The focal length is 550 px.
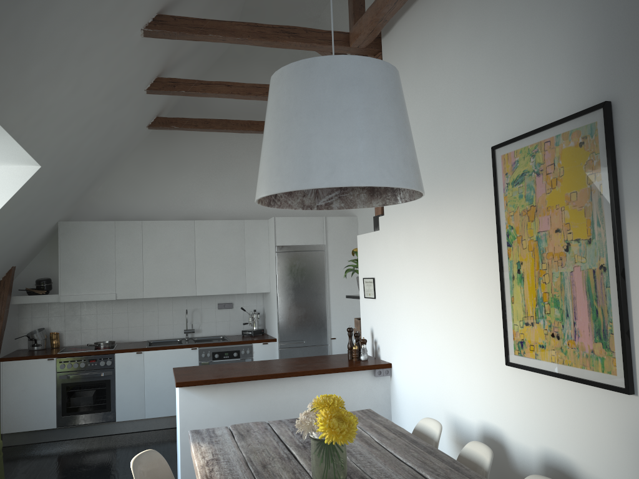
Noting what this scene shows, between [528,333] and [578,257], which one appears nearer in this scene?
[578,257]

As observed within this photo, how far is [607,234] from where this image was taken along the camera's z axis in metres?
2.27

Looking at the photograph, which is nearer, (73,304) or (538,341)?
(538,341)

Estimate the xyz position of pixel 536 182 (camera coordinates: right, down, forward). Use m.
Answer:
(1.05, -0.28, 2.68)

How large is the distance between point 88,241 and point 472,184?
15.3ft

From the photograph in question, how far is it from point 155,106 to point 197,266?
1.90m

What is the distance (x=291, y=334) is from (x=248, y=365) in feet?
6.42

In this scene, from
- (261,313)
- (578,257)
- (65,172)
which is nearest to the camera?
(578,257)

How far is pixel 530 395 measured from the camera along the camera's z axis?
9.18ft

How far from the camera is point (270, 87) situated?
2.24m

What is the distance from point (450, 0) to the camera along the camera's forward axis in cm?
347

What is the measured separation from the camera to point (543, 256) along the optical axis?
2.64m

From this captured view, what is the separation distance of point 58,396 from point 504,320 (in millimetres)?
4889

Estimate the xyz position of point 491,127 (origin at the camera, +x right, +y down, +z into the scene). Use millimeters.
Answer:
(956, -623, 3076)

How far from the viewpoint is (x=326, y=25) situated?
22.1 ft

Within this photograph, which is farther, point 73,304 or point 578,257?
point 73,304

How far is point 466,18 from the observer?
330cm

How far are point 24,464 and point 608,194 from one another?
534cm

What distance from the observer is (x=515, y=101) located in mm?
2872

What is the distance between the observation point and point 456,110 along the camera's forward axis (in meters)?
3.43

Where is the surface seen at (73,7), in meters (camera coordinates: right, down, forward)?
(-1.31, -1.23, 2.95)

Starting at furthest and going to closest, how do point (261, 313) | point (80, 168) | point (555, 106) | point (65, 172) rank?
point (261, 313)
point (80, 168)
point (65, 172)
point (555, 106)

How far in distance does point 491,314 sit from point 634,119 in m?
1.32
